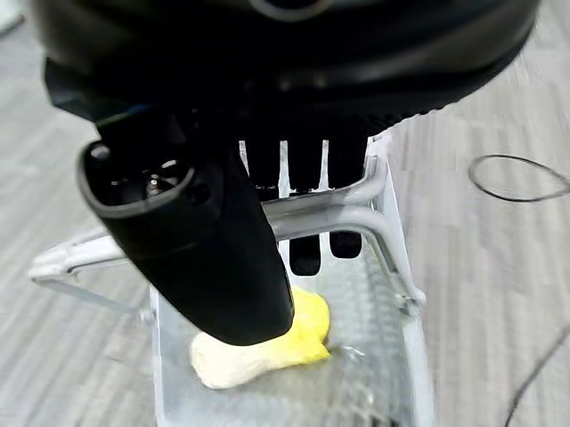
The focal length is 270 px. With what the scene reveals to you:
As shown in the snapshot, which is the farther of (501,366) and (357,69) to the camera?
(501,366)

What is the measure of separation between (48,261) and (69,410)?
664mm

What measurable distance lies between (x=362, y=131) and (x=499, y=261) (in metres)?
0.80

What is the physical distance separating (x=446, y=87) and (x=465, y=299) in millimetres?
726

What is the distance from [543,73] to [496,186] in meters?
0.66

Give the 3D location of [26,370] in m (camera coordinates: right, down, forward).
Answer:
(-0.640, 0.370, 0.655)

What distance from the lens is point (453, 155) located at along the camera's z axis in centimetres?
86.9

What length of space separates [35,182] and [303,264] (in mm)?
1388

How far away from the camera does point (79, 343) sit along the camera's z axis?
0.68 m

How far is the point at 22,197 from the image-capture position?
3.377 ft

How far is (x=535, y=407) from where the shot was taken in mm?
499

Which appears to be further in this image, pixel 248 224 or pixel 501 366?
pixel 501 366

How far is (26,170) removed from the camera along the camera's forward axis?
3.702 feet

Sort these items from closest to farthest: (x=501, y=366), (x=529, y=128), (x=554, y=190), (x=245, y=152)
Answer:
(x=245, y=152)
(x=501, y=366)
(x=554, y=190)
(x=529, y=128)

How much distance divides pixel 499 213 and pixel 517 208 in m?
0.06

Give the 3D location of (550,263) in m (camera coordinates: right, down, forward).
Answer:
(0.651, 0.102, 0.648)

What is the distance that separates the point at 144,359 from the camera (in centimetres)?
63.6

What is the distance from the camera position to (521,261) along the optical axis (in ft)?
2.16

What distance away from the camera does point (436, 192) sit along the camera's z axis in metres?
0.80

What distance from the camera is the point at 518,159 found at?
2.727 feet

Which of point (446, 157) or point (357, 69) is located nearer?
point (357, 69)

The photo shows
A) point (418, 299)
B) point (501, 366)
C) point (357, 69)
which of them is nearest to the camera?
point (357, 69)

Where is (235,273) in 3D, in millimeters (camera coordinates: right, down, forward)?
(-12, 13, 66)
